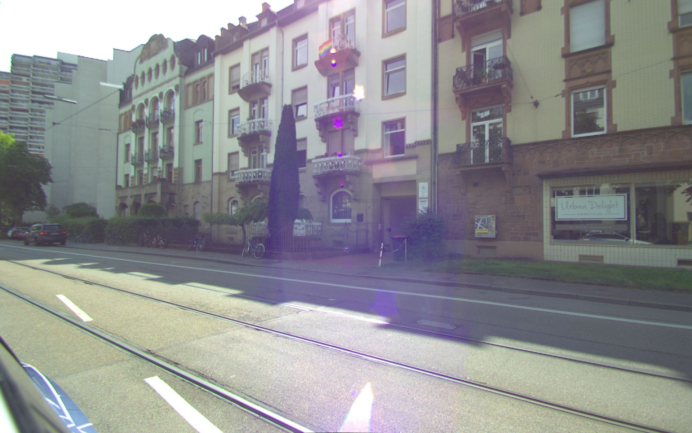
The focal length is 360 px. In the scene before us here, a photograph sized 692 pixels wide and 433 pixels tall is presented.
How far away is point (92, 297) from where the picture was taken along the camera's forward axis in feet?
24.5

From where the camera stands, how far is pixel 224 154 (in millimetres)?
29912

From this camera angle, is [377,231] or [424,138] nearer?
[424,138]

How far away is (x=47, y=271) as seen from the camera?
11906 mm

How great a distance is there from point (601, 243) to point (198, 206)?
29299 millimetres

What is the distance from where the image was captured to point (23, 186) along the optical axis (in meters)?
46.5

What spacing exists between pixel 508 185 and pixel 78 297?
1599cm

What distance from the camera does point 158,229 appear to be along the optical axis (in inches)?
1048

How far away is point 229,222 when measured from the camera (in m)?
22.0

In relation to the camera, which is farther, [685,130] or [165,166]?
[165,166]

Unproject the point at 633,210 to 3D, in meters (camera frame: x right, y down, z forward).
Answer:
(11.27, -0.17, 13.83)

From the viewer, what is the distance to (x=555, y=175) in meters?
14.5

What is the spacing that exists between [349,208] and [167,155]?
21.1m

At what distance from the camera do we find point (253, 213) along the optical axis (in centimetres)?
1880

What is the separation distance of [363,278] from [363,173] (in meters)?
9.90

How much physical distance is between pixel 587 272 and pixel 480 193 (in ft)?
22.7

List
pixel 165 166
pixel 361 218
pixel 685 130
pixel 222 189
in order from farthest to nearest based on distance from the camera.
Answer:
pixel 165 166 → pixel 222 189 → pixel 361 218 → pixel 685 130

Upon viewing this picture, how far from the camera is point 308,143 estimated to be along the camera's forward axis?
79.1 ft

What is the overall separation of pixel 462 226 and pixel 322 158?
28.9 ft

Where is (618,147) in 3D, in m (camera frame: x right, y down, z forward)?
(10.78, -2.56, 13.96)

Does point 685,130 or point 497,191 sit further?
point 497,191

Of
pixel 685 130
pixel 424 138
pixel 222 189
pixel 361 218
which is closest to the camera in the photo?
pixel 685 130

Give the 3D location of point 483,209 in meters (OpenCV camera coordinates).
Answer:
(6.73, -0.26, 16.99)
